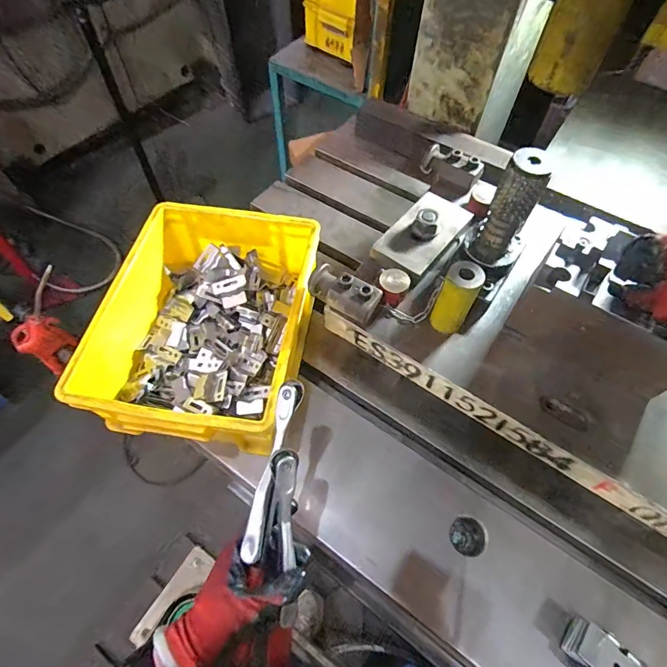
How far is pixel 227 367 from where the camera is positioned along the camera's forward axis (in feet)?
1.926

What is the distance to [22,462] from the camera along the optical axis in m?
1.625

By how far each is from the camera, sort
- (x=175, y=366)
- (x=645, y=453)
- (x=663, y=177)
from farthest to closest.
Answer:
(x=663, y=177) > (x=175, y=366) > (x=645, y=453)

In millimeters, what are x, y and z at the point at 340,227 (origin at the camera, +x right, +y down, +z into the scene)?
(13, -208, 798)

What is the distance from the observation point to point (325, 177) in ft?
2.900

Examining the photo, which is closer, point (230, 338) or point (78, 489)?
point (230, 338)

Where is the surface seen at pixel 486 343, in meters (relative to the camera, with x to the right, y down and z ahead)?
(0.193, 0.013, 0.513)

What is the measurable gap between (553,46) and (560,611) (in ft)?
1.854

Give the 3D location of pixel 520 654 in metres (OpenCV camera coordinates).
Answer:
(0.213, 0.366, 0.463)

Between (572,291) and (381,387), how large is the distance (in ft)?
0.962

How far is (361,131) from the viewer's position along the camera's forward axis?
0.953 meters

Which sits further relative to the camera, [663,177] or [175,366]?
[663,177]

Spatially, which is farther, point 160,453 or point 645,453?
point 160,453

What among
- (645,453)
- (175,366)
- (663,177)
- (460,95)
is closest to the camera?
(645,453)

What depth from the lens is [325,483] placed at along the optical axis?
54.8 centimetres

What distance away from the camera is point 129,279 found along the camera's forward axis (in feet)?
1.874

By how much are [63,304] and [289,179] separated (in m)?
1.517

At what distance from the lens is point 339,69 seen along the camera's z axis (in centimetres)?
133.7

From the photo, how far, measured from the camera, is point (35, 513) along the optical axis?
147.0 centimetres

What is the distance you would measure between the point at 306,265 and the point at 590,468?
42.5 centimetres

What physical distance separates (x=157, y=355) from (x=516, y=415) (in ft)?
1.630

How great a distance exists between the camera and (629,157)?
3.400ft

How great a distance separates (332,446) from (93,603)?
1.475m
